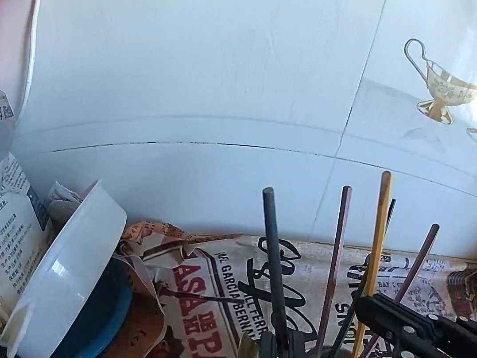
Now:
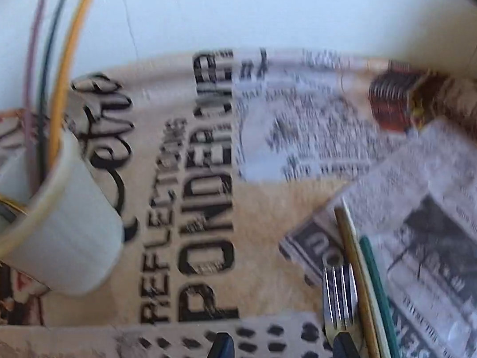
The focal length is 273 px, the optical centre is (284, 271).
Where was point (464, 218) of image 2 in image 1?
out of view
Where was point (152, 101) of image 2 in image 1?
[313, 274]
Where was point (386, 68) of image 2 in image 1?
[464, 268]
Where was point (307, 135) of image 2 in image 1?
hidden
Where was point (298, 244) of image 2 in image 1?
out of view
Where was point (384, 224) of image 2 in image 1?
out of view
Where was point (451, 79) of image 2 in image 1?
out of view
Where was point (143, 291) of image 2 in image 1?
out of view
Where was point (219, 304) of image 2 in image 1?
out of view
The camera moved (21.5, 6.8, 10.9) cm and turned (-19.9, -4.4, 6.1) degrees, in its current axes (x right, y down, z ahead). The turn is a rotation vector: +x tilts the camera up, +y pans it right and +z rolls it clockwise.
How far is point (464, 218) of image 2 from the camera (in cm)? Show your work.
Match in image 1: out of view, so can't triangulate
Estimated depth ≈ 21.5 cm
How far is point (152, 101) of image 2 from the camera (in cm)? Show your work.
Match in image 1: (313, 274)
Lens distortion: too large to triangulate
Estimated depth ≈ 24.4 cm
